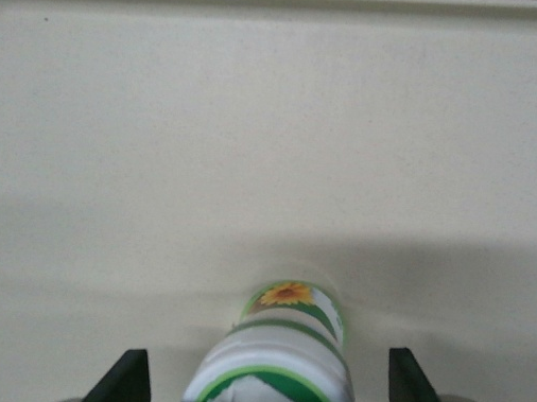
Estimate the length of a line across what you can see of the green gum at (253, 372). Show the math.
True span ≈ 4.8 cm
Opposite edges: (195, 372), (349, 372)
Span in pixels = 349 - 195 = 154 px
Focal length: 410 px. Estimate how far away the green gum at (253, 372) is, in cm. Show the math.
Distance from the camera = focal length × true span / span in pixels = 410 × 4.8 / 154 = 12.8 cm
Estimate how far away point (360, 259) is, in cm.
19.6
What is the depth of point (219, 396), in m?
0.12
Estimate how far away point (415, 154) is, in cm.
19.0
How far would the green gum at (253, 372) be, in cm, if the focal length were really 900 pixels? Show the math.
Distance from the camera = focal length × true span / span in pixels = 900 × 4.8 / 154 = 28.1 cm
